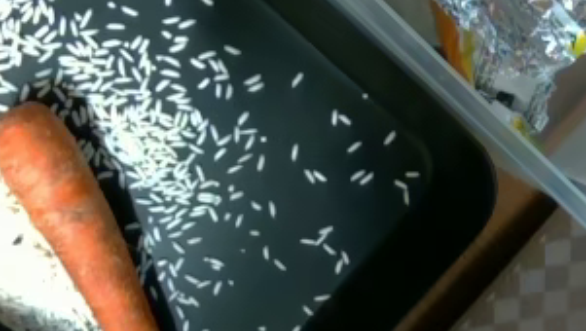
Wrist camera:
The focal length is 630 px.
**Question:** From where this photo was taken, how far away is pixel (365, 20) in millimeters?
**Answer:** Estimated at 171 millimetres.

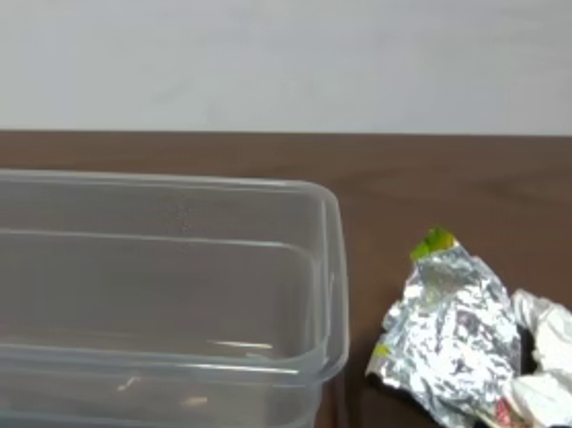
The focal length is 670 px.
**Question:** From where this photo was taken, how far away is pixel (327, 54) in millimeters?
**Answer:** Estimated at 590 millimetres.

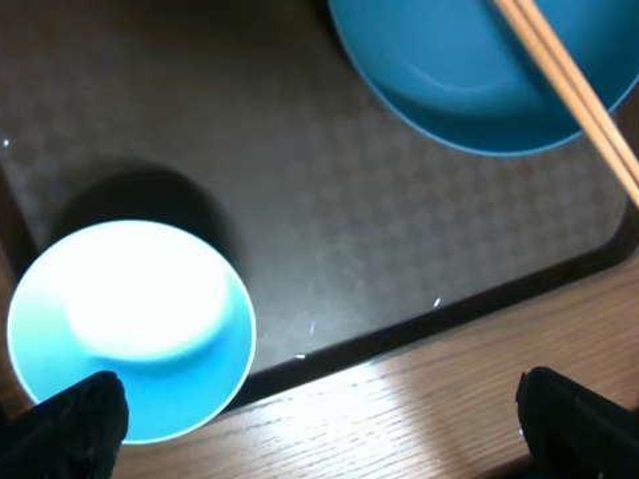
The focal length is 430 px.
**Question:** From where this photo was taken, how far away is pixel (276, 160) in millimeters?
**Answer:** Estimated at 261 millimetres.

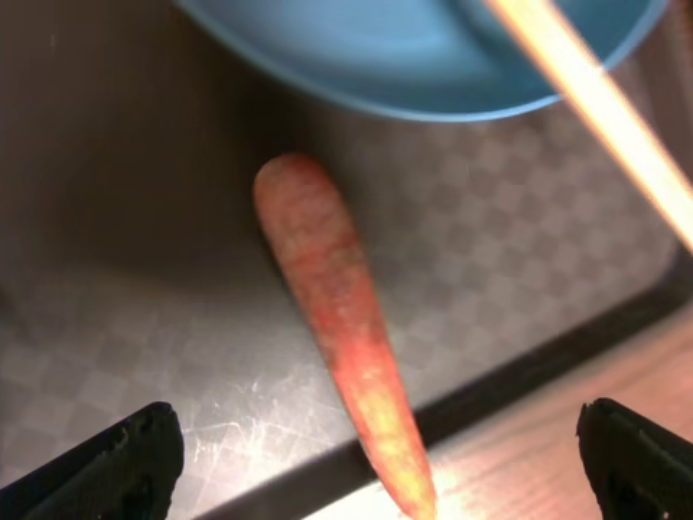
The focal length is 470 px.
**Question:** From where this photo was taken, how far away is pixel (368, 449) in millimeters?
**Answer:** Estimated at 156 millimetres.

